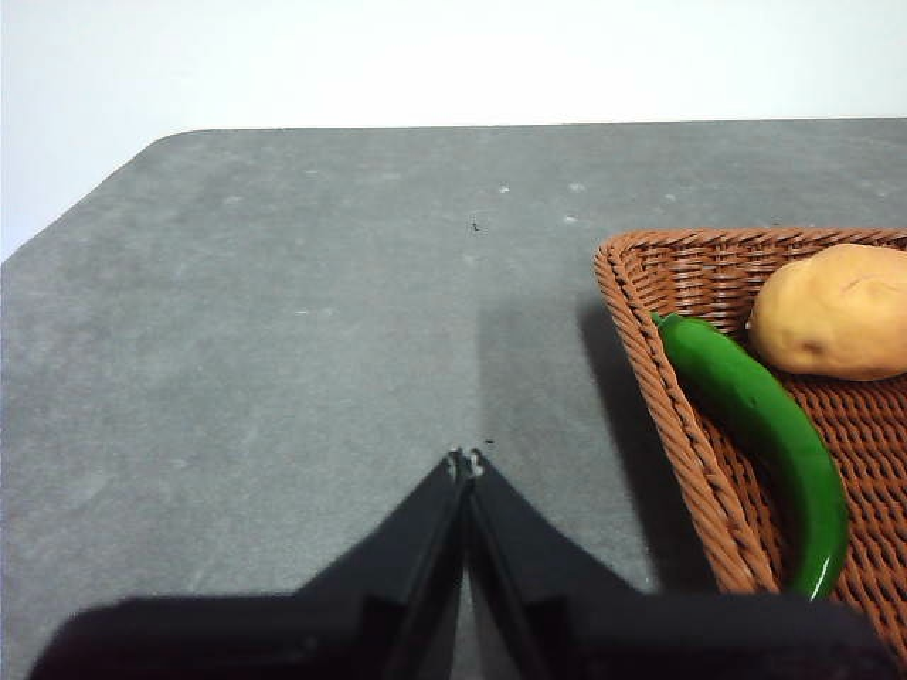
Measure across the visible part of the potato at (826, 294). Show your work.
Real size ≈ 6.0 cm
Edge pixels: (826, 250), (826, 374)
Size in pixels = 374 - 250 = 124 px
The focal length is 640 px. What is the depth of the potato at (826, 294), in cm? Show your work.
Depth = focal length * real size / size in pixels = 640 * 6.0 / 124 = 31.0 cm
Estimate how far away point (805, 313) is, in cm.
29.6
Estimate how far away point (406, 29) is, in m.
0.65
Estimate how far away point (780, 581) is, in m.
0.23
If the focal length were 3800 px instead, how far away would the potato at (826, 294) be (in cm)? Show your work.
Depth = focal length * real size / size in pixels = 3800 * 6.0 / 124 = 183.9 cm
